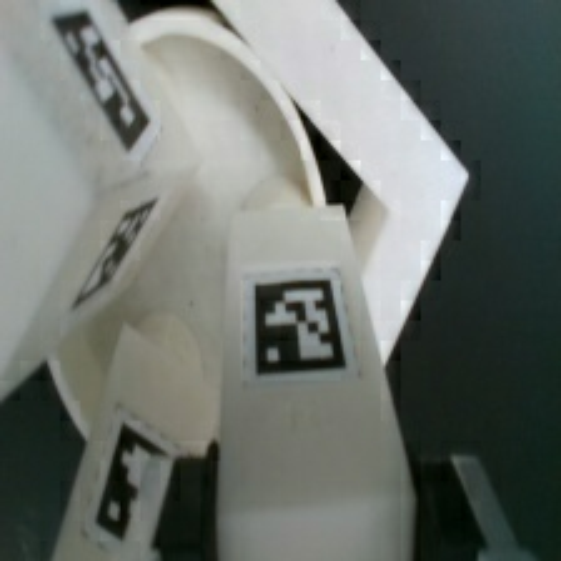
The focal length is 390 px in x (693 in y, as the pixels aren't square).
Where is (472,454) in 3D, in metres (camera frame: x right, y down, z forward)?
(0.095, 0.051, 0.201)

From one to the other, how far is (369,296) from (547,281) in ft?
0.32

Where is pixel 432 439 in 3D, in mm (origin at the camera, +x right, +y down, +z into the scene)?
(73, 46, 197)

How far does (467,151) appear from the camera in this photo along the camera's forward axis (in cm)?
16.6

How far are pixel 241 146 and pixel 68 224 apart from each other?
0.09m

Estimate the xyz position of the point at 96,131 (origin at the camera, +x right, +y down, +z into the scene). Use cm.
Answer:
(-3.7, -1.6, 7.7)

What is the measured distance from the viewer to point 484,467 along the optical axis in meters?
0.20

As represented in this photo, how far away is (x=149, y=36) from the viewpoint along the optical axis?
120 mm

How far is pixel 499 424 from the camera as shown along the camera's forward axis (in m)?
0.20

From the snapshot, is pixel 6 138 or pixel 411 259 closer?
pixel 6 138

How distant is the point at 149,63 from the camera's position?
4.93 inches

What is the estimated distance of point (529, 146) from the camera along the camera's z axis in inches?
6.63

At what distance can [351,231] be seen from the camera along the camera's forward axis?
0.16 metres

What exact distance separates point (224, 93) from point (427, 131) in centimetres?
7.2

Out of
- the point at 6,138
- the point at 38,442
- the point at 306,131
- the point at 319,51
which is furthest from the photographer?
the point at 38,442

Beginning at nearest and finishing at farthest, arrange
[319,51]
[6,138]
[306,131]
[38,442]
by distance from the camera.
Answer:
[6,138], [319,51], [306,131], [38,442]

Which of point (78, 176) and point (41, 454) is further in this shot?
point (41, 454)

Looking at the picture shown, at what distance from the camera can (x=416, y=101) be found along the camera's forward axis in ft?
0.53

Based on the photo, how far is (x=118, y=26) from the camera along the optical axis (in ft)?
0.36

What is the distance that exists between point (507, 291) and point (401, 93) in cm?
9.2

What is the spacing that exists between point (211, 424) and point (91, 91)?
8.2 cm

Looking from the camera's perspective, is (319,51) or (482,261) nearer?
(319,51)

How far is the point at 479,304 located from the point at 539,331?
33 mm
